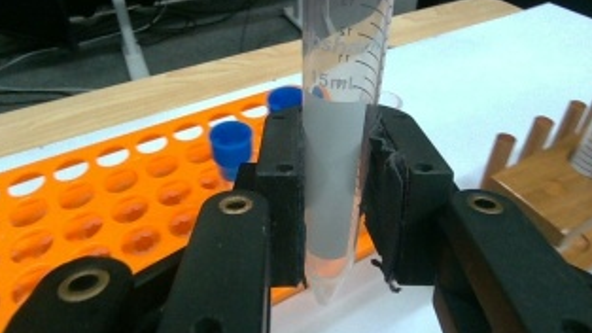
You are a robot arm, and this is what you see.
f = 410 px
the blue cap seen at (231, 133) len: 1 inch.
